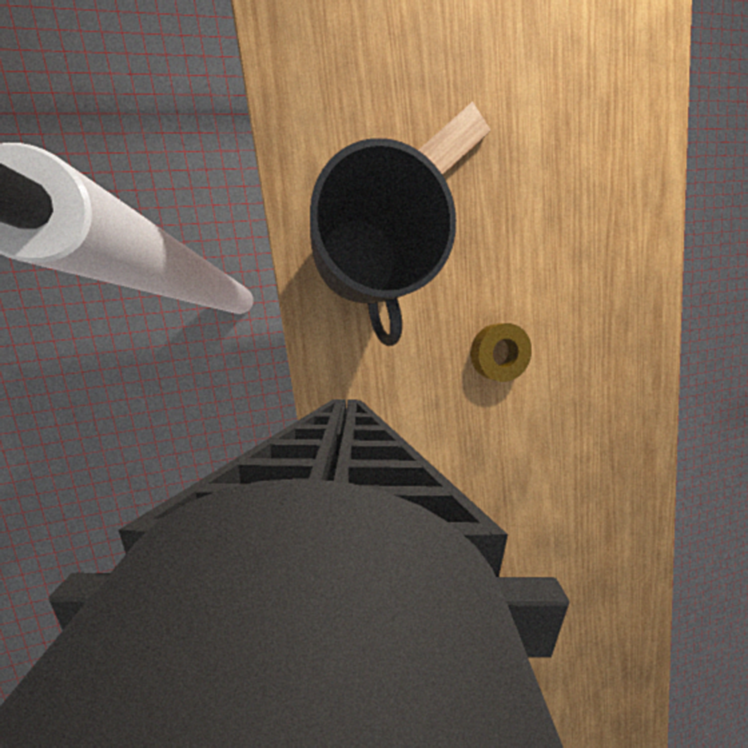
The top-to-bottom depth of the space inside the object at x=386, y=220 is 11.8cm.
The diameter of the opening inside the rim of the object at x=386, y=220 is 9.0cm.
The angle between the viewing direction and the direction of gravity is 14°.
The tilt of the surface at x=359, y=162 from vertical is 0°.
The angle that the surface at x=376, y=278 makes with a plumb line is 90°.
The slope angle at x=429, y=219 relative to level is 89°.
